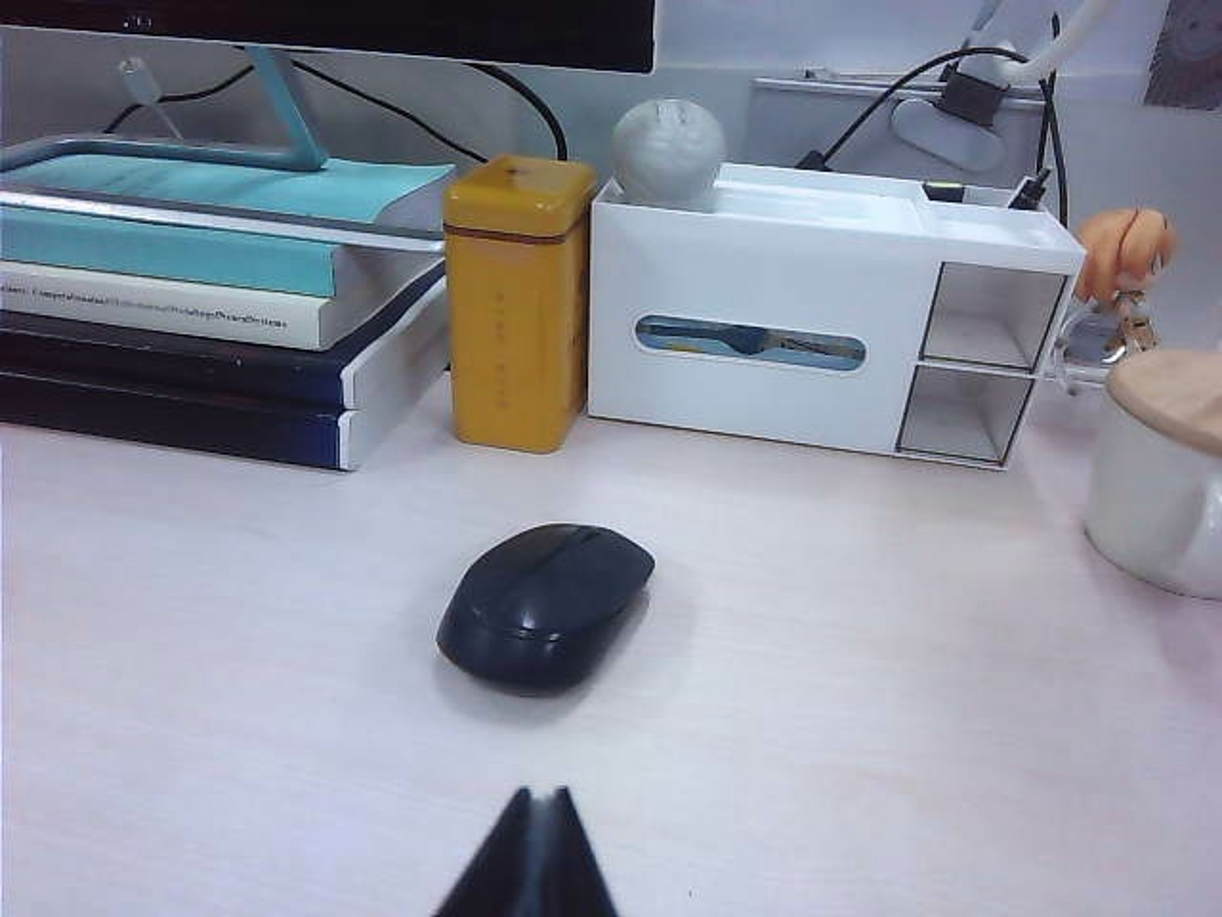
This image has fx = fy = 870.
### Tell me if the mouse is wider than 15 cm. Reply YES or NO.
NO

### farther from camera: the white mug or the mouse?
white mug

